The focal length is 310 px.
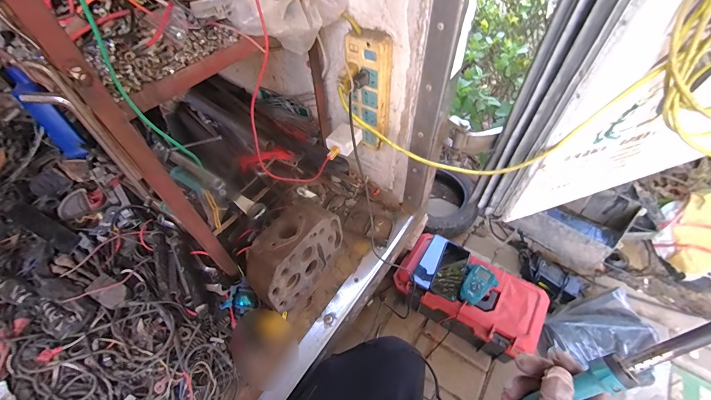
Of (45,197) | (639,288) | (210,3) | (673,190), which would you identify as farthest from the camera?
(673,190)

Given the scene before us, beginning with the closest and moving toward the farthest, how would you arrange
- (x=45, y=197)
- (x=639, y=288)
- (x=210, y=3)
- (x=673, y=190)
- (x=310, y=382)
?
(x=210, y=3) → (x=310, y=382) → (x=45, y=197) → (x=639, y=288) → (x=673, y=190)

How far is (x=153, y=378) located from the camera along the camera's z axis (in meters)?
0.551

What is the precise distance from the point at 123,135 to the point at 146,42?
13.3cm

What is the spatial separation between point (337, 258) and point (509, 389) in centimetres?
44.1

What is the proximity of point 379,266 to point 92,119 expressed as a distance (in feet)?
1.805

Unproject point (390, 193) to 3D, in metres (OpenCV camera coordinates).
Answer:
(0.088, -0.016, 0.783)

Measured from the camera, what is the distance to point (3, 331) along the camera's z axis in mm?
581

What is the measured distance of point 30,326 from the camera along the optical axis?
23.24 inches

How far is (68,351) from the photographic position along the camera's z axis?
0.563 metres

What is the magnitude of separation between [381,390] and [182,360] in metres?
0.350

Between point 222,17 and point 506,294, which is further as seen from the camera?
point 506,294

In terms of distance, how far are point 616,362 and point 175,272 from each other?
70.8 centimetres

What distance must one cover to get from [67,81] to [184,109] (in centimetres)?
52.7

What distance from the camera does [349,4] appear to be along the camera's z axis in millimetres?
498

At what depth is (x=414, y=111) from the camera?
574 mm

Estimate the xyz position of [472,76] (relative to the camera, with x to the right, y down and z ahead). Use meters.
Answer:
(0.335, -0.352, 0.887)

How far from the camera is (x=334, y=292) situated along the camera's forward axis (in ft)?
2.153

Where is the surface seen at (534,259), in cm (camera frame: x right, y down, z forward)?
(55.7, 18.4, 96.5)

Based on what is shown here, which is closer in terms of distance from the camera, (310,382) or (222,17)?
(222,17)

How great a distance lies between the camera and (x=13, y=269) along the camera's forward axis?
677mm

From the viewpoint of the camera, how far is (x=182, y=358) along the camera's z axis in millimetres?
548

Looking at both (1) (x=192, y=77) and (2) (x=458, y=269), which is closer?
(1) (x=192, y=77)
